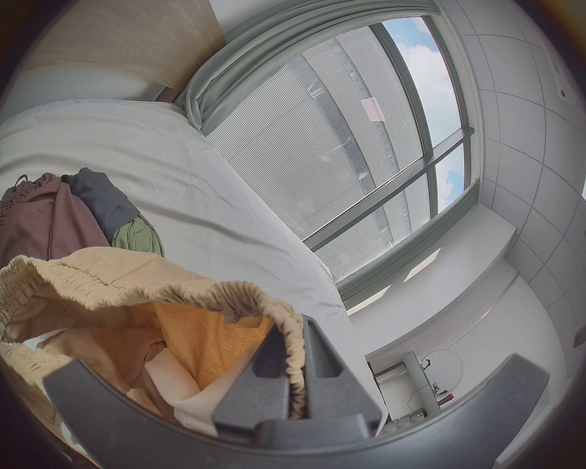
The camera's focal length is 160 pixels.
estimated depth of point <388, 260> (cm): 173.7
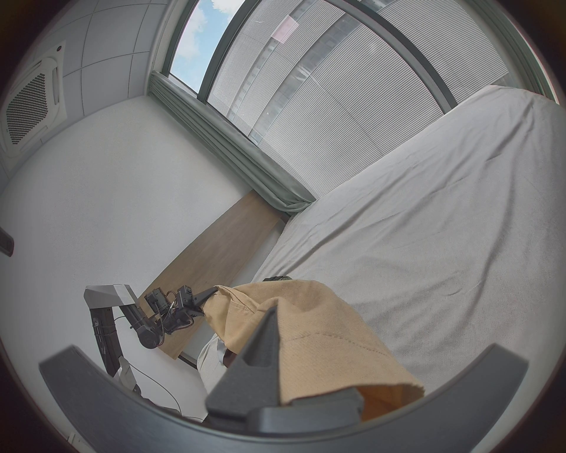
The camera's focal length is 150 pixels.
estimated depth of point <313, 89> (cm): 88.4
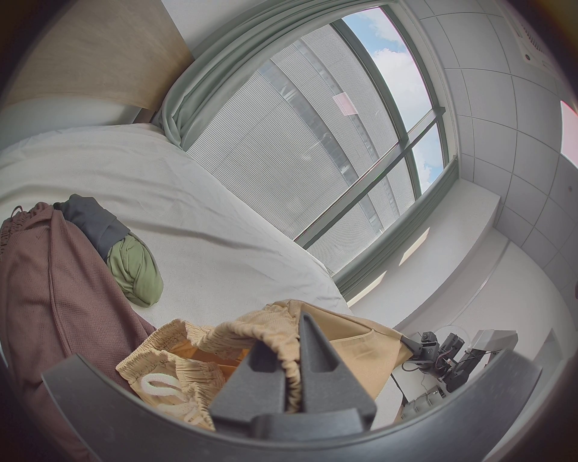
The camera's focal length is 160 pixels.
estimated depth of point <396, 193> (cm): 161.8
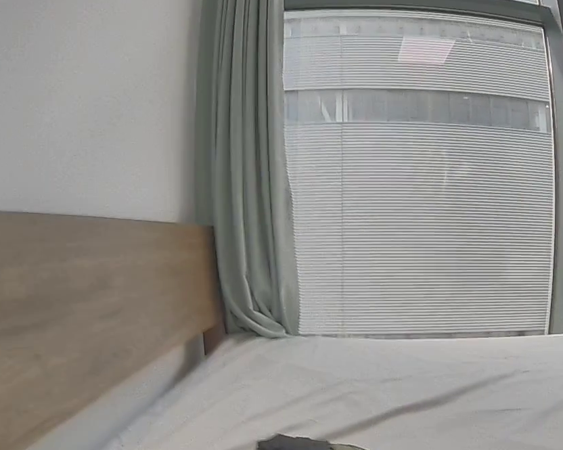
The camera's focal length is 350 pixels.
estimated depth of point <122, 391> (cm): 82.6
